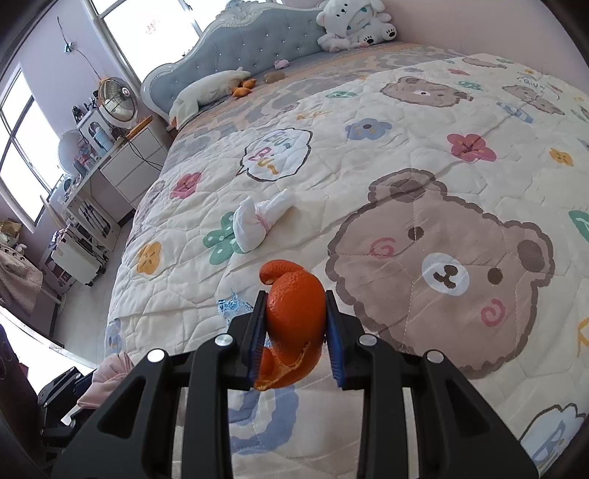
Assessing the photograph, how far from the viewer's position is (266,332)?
0.343ft

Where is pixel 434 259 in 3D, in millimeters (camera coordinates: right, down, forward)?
(124, 17, 173)

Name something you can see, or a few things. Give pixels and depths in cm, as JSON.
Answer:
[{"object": "white desk", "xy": [121, 162], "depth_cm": 133.9}, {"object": "orange peel", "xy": [292, 317], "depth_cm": 9.8}]

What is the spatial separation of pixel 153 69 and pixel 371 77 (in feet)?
6.475

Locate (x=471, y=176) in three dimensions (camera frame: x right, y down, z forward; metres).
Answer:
(0.218, -0.078, 0.209)

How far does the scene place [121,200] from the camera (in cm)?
190.5

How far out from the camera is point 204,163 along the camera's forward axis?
472 millimetres

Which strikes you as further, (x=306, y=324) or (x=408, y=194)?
(x=408, y=194)

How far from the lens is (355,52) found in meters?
1.125

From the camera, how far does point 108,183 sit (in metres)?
1.697

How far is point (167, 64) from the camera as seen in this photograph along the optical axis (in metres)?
1.221

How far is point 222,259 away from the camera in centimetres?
26.7

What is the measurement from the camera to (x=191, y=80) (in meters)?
1.342

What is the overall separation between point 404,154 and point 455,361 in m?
0.260

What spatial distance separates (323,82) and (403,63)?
421mm

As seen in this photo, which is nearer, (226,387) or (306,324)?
(226,387)

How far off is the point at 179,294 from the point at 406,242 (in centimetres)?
26.3

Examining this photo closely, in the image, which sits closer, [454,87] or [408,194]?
[408,194]
